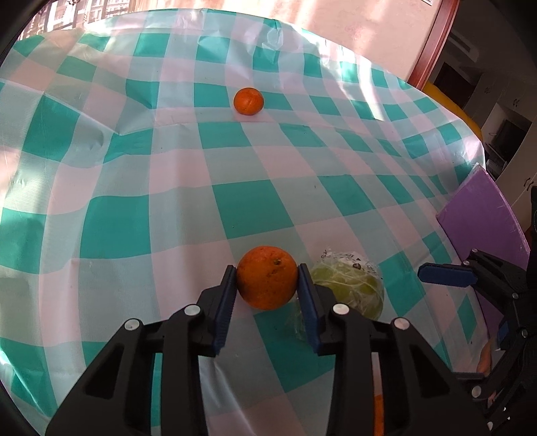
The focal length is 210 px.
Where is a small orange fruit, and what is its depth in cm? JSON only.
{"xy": [267, 271], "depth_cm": 10.3}
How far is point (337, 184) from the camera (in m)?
0.220
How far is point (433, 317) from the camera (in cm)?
14.2
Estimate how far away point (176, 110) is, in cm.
23.9
